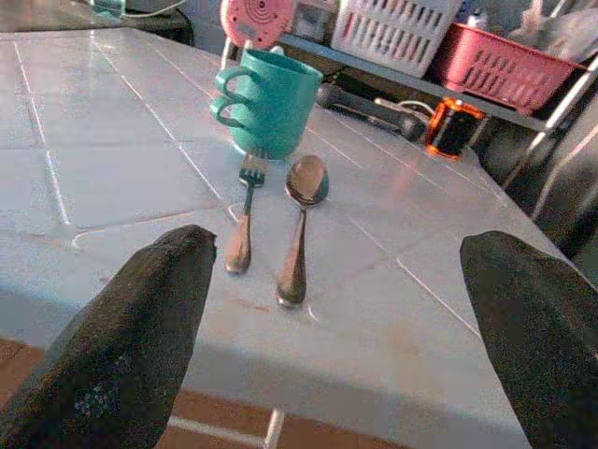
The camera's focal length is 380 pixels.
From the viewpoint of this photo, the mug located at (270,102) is 35 cm away.
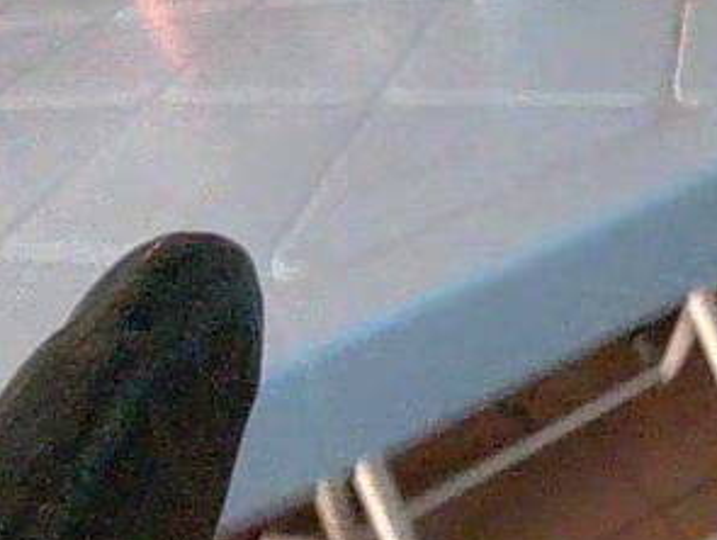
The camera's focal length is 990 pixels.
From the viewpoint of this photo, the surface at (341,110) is 37 cm away.
